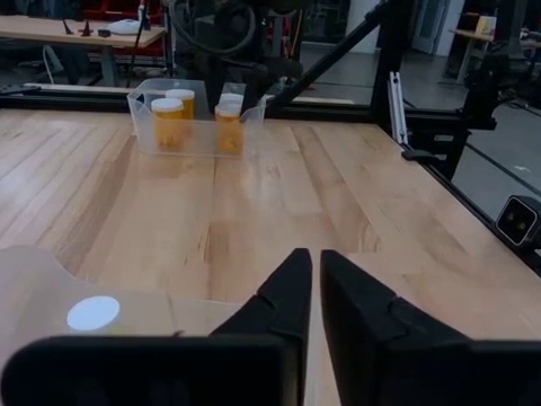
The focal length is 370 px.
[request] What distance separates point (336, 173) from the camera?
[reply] 55.0cm
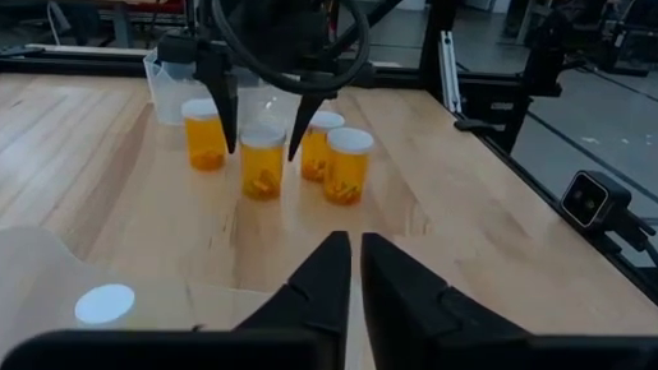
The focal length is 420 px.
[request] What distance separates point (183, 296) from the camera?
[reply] 29.7cm
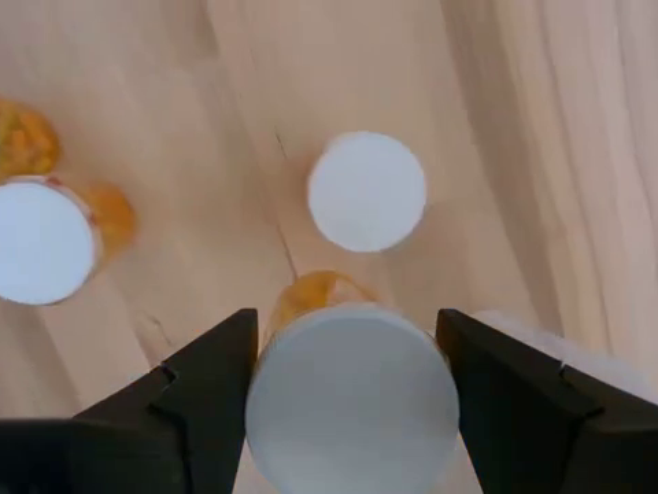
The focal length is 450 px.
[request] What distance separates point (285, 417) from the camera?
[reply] 8.3cm
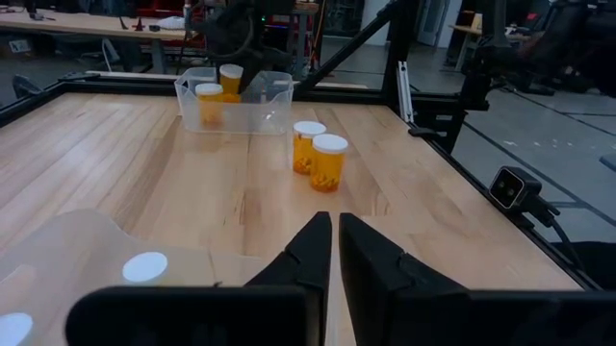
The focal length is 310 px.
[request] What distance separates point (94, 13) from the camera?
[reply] 231.8cm
